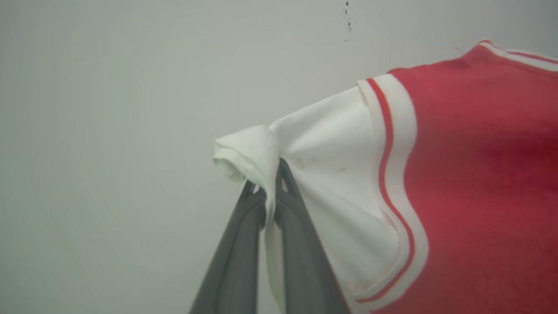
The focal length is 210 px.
1. please estimate depth for pixel (x=258, y=71)
Approx. 38.6 cm
2. please estimate depth for the plain pale wall seen at (x=130, y=109)
Approx. 35.6 cm
3. please estimate depth for pixel (x=110, y=80)
Approx. 34.6 cm
4. please estimate depth for pixel (x=180, y=60)
Approx. 36.0 cm
5. please estimate depth for pixel (x=205, y=66)
Approx. 36.7 cm
6. please estimate depth for pixel (x=87, y=168)
Approx. 34.5 cm
